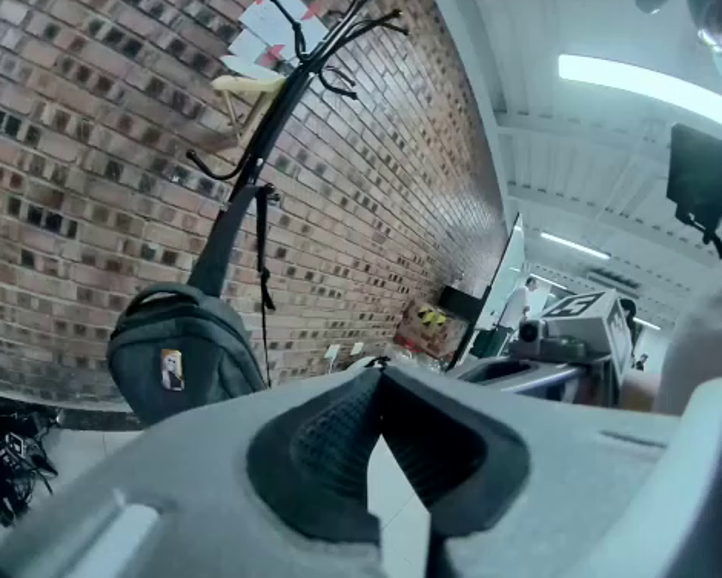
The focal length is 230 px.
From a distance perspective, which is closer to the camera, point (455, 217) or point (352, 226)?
point (352, 226)

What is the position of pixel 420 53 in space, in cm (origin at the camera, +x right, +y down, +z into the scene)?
(28.4, -123.0, 82.6)

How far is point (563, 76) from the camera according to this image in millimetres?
748

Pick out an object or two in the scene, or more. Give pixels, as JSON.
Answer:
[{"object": "bag", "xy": [182, 358]}]

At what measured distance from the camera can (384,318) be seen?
165.6 cm

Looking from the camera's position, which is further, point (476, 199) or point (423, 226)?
point (476, 199)

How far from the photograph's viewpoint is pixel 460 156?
1.494 metres

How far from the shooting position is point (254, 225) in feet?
2.461

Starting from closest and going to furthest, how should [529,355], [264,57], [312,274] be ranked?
[529,355] → [264,57] → [312,274]

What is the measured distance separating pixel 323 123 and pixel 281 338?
924mm

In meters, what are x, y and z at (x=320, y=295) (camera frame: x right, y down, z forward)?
(-0.195, 0.035, 1.114)

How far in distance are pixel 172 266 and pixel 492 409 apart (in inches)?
32.83

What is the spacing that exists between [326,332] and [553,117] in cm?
281.9

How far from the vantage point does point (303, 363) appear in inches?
48.55

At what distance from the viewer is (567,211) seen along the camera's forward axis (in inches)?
98.22

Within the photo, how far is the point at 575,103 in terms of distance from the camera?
115.7 cm

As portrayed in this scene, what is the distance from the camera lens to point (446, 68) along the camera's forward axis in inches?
38.98

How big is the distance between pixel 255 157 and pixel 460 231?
1.995 meters
